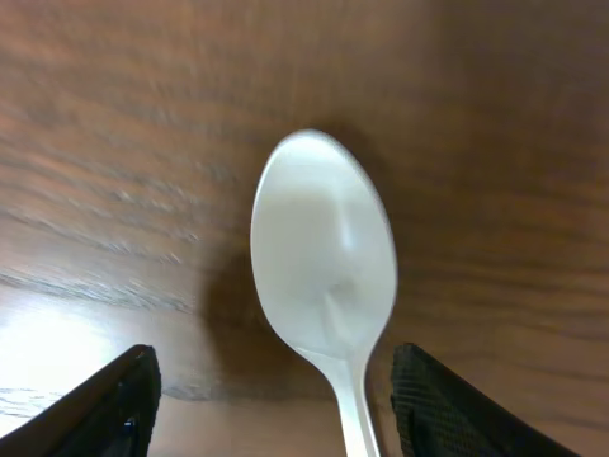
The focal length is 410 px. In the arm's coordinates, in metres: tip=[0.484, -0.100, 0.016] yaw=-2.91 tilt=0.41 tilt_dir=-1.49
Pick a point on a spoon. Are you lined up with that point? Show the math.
Spoon: at (324, 249)
Spot straight below the gripper: (261, 344)
Error right in the image ≈ 0.017 m
Error up in the image ≈ 0.028 m
Image right, in the arm's axes = (cos(yaw), sin(yaw)) = (cos(-2.91), sin(-2.91)) = (-0.973, -0.230)
Image up, in the arm's axes = (-sin(yaw), cos(yaw)) = (0.230, -0.973)
Move = error right × image right + error up × image up = 0.017 × (-0.973, -0.230) + 0.028 × (0.230, -0.973) = (-0.010, -0.031) m
Goal = tip + move = (0.484, -0.100) + (-0.010, -0.031) = (0.474, -0.131) m
Length of the move = √((-0.010)² + (-0.031)²) = 0.033 m
Lined up (within 0.02 m)? 0.033 ≥ 0.02, so no
